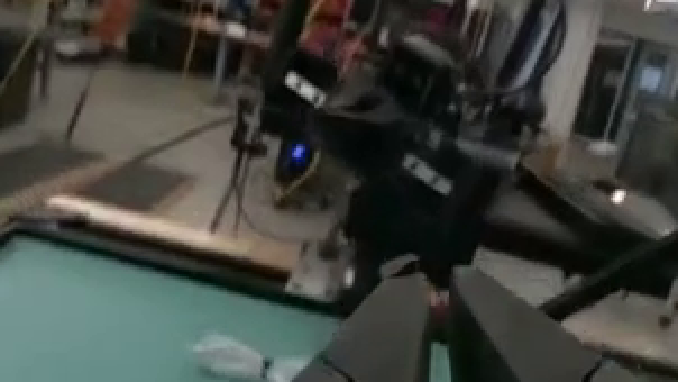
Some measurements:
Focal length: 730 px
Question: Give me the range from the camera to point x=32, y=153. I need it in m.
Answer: 3.502 meters

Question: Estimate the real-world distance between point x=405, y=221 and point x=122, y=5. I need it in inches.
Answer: 171.6 inches

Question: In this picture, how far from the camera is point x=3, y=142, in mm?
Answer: 3562 millimeters

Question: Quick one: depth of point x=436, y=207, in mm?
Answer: 714 millimeters

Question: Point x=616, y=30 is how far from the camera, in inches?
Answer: 158.1 inches

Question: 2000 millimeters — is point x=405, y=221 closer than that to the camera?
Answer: Yes

